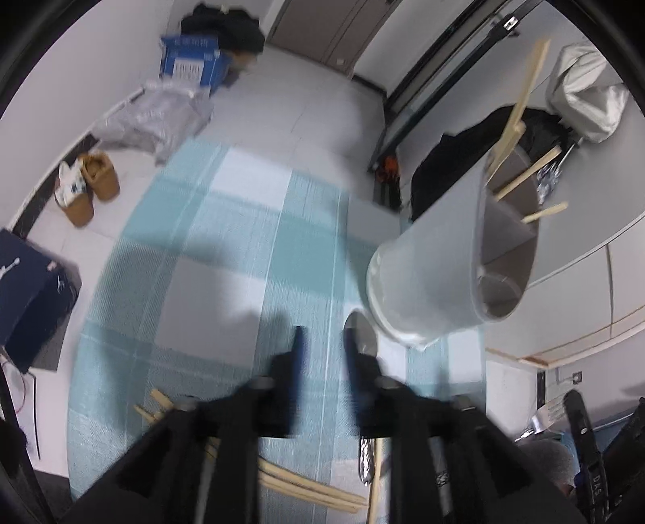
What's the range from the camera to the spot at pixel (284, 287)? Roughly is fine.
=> 21 centimetres
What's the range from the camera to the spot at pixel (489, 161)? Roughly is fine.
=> 12 centimetres
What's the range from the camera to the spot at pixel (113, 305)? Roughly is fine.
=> 14 centimetres
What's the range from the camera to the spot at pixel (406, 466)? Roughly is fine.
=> 5 centimetres
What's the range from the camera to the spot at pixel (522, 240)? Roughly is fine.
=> 17 centimetres
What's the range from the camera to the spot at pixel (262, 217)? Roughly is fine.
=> 23 centimetres
